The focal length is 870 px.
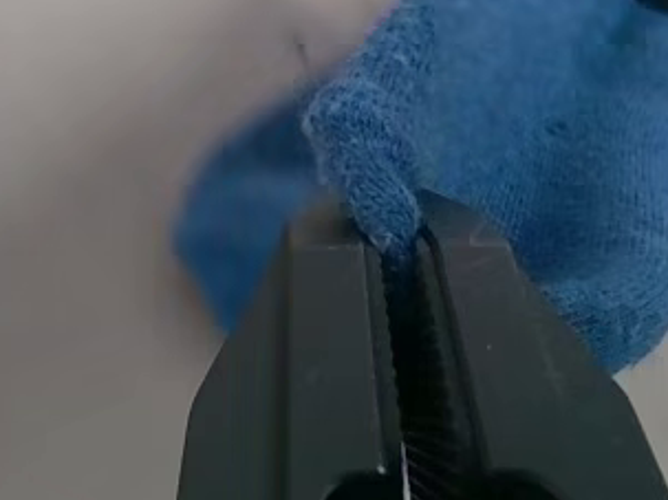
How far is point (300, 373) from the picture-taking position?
67 millimetres

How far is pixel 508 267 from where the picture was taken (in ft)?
0.255

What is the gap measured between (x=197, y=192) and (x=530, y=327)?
0.344 feet

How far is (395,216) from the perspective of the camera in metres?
0.085

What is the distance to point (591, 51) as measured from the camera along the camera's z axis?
19.1 cm

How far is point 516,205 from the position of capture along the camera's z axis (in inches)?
5.69

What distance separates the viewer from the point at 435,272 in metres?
0.078

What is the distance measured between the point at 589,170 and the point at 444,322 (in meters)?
0.097

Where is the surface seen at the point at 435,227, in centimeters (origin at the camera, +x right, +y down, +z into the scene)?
(1.0, -0.2, 8.3)

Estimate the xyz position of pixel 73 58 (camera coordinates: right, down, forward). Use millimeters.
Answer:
(-51, -38, 167)

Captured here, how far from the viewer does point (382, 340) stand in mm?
71

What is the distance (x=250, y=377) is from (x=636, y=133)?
0.426ft

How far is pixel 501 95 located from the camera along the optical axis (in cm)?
14.7

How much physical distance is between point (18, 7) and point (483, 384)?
135 millimetres

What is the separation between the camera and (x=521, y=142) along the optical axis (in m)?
0.151

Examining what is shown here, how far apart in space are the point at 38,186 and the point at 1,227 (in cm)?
1.2

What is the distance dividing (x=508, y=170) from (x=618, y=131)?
0.040 metres

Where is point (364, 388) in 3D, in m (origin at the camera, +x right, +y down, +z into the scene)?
(0.002, 0.010, 0.066)
